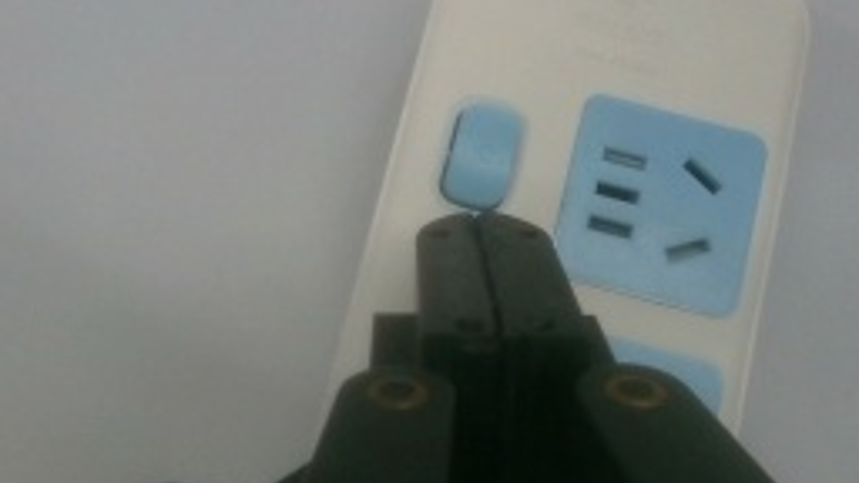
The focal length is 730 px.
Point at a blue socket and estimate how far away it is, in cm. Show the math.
Pixel: (662, 202)
Edges: (564, 182), (753, 229)
Size in the image = sqrt((753 - 564)**2 + (229 - 182)**2) = 195 px
Physical size ~ 3.4 cm
Depth = focal length * physical size / size in the image = 730 * 3.4 / 195 = 12.7 cm
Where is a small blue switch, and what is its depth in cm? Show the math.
Pixel: (481, 152)
Edges: (470, 205), (495, 105)
Size in the image = sqrt((495 - 470)**2 + (205 - 105)**2) = 103 px
Physical size ~ 1.9 cm
Depth = focal length * physical size / size in the image = 730 * 1.9 / 103 = 13.5 cm
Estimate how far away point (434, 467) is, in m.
0.061
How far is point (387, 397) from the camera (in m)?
0.072
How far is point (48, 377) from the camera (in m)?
0.151
